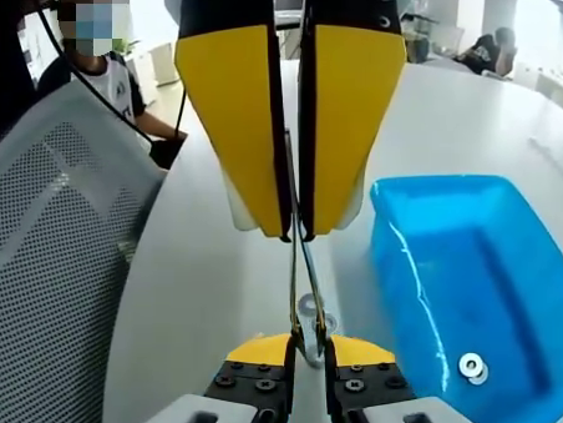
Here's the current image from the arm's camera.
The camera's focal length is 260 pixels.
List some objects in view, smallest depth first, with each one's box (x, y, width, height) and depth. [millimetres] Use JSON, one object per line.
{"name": "metal washer", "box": [458, 352, 28, 27], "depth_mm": 117}
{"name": "metal washer", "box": [298, 293, 18, 25], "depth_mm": 156}

